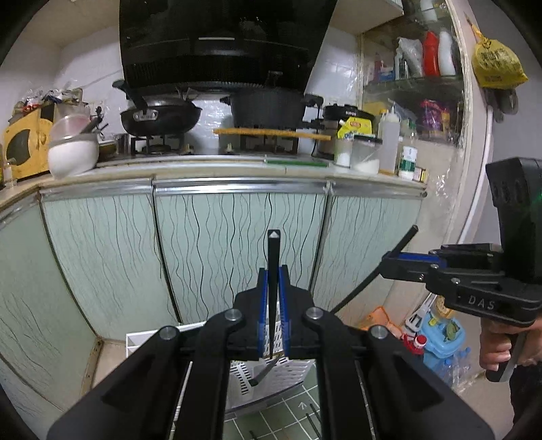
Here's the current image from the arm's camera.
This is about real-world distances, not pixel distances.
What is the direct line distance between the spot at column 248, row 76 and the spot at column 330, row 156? That's roughly 53.6 cm.
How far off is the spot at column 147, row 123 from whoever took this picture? 52.2 cm.
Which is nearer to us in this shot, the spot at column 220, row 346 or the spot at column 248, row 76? Should be the spot at column 220, row 346.
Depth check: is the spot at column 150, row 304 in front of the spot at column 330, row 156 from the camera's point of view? yes
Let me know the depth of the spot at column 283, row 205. The depth is 53.1 cm.
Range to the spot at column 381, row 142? Maybe 56.2 cm.
